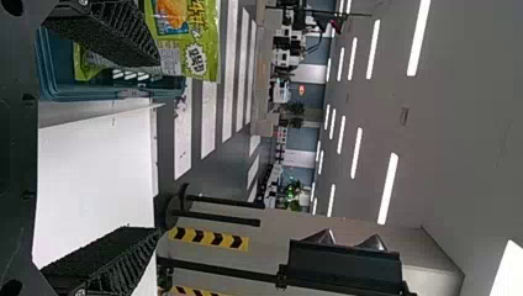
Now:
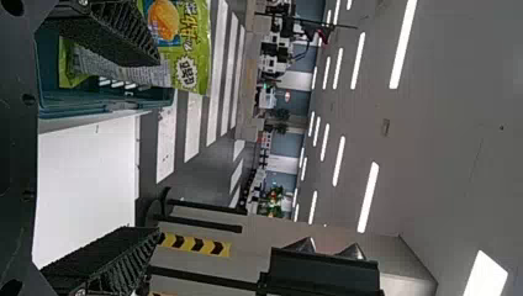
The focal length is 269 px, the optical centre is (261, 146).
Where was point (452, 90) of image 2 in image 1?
[474, 74]
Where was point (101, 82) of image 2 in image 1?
[115, 74]
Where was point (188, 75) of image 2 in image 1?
[197, 63]
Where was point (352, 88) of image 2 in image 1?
[367, 78]
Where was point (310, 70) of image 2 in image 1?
[324, 63]
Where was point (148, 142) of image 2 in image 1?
[165, 137]
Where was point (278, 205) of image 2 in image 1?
[295, 199]
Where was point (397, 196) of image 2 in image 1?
[418, 187]
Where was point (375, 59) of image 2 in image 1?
[391, 47]
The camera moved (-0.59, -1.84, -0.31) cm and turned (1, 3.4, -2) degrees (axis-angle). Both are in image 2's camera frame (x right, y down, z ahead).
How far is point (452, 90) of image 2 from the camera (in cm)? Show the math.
In image 1: (474, 74)
Lens distortion: small
With the camera's turn undone = (474, 74) rotated by (-1, -3.4, 2) degrees = (451, 89)
Parallax in x = 451 - 452 = -1 px, too small to triangulate
Depth ≈ 255.4 cm
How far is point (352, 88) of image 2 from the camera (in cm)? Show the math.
In image 1: (367, 78)
Lens distortion: small
With the camera's turn undone = (367, 78) rotated by (-1, -3.4, 2) degrees = (351, 88)
Parallax in x = 351 - 352 = -1 px, too small to triangulate
Depth ≈ 635.9 cm
